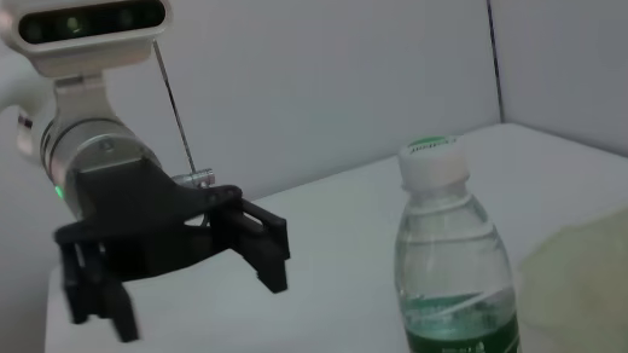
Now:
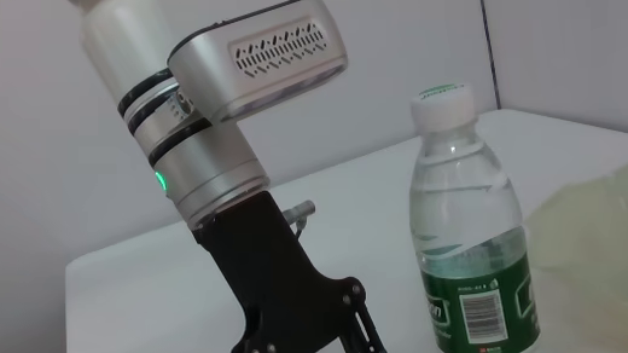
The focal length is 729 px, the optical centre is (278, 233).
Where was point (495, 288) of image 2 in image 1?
[481, 351]
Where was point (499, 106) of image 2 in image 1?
[502, 120]
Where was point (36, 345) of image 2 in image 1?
[22, 348]
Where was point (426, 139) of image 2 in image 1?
[414, 195]
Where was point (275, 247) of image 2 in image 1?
moved
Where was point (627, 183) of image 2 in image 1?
[627, 226]
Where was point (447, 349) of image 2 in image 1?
out of view
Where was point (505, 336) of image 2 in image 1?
out of view
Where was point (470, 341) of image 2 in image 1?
out of view
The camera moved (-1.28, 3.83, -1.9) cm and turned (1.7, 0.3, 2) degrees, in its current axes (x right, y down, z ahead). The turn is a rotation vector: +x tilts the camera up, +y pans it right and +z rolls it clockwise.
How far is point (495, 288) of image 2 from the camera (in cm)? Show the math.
Match in image 1: (481, 351)
Lens distortion: small
With the camera's turn undone = (481, 351) rotated by (-1.7, -0.3, -2) degrees = (482, 366)
Parallax in y = 366 - 288 = 78 px
Pixels from centre = 366 - 233 = 133 px
Depth = (focal length · move down - pixels from centre · move ahead) / parallax = (729 · 3.83 - 133 · (-1.9)) / 78 = (2792.07 - (-252.7)) / 78 = 3044.77 / 78 = 39.0 cm
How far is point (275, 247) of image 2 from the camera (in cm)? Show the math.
Match in image 1: it moved, so can't triangulate
Estimated depth ≈ 39.9 cm
